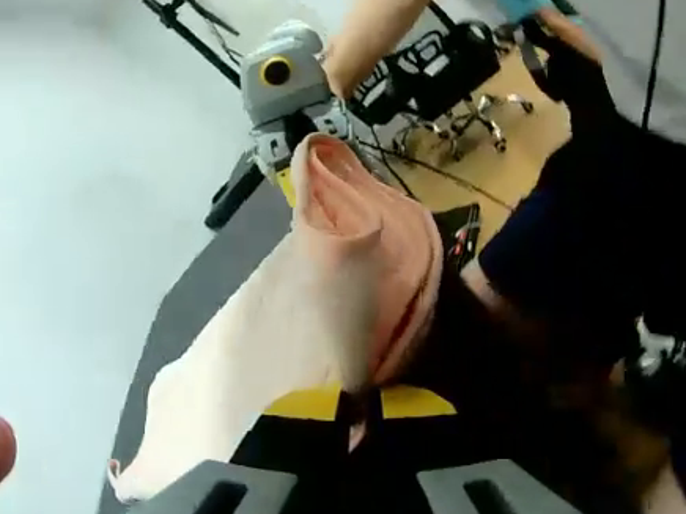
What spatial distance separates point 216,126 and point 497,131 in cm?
191.9

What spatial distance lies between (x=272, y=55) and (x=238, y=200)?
1.159m

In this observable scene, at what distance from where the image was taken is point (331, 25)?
2.113 meters

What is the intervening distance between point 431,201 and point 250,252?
130.3 cm

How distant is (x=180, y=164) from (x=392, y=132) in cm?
155.5

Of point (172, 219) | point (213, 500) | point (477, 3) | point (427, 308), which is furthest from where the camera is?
point (477, 3)

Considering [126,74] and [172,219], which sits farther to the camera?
[126,74]

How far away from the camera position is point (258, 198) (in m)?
0.717

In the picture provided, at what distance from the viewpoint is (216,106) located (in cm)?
215.2

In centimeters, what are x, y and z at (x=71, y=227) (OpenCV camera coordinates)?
(-78.3, -6.8, 72.1)

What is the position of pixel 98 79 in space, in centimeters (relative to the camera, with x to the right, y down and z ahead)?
(-133.5, -91.8, 123.7)

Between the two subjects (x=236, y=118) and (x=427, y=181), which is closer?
(x=427, y=181)

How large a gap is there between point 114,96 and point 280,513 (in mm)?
1937

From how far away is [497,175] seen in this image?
4.476ft

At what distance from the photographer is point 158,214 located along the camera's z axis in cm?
112.0

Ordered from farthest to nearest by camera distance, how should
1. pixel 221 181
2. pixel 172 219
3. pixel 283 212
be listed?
pixel 221 181, pixel 172 219, pixel 283 212

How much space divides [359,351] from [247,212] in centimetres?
63.2

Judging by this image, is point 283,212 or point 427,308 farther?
point 283,212

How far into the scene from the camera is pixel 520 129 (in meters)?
1.414

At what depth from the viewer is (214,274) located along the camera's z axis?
592mm

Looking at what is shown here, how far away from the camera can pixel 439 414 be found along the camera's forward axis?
9.0cm

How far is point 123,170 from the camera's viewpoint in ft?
3.545

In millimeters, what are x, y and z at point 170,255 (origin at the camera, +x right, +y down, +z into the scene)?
(-595, 3, 1045)
